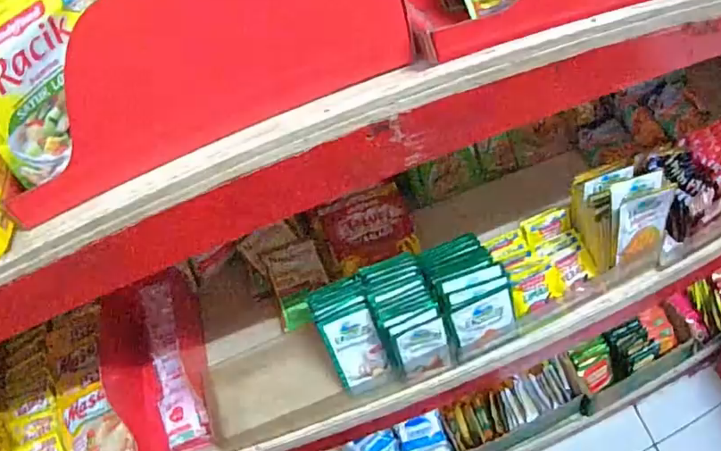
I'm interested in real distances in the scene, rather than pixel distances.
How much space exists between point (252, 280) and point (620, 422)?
779 mm

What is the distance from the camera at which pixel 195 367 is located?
2.102 ft

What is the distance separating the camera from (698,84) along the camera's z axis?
2.661ft

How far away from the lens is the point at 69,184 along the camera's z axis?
0.364 metres

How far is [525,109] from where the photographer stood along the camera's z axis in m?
0.373

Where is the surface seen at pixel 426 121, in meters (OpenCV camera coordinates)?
(0.044, -0.068, 0.356)

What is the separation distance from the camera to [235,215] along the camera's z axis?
0.356 metres

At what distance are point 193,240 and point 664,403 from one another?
3.359 feet

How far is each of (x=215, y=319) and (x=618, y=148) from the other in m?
0.663

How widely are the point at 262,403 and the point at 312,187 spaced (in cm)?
37.9

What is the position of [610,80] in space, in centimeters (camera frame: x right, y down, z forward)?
(19.2, -11.2, 37.8)

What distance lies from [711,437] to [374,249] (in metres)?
0.836

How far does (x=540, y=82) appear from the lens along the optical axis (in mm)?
361

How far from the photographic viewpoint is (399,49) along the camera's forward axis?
354 mm

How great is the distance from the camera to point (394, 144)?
0.361 meters

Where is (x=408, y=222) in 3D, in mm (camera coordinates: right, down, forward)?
(67, -4, 762)

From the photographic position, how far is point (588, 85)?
14.76 inches
